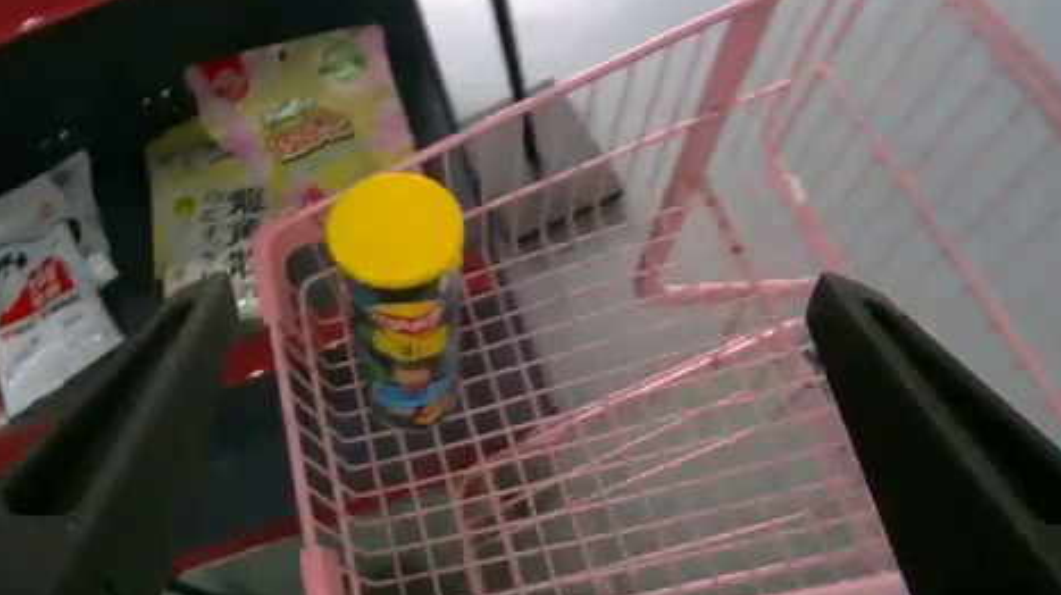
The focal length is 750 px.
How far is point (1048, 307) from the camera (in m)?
1.126
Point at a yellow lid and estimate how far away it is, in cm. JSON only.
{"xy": [396, 223], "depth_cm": 38.4}
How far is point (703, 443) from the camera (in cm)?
108.5
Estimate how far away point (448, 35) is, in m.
1.595
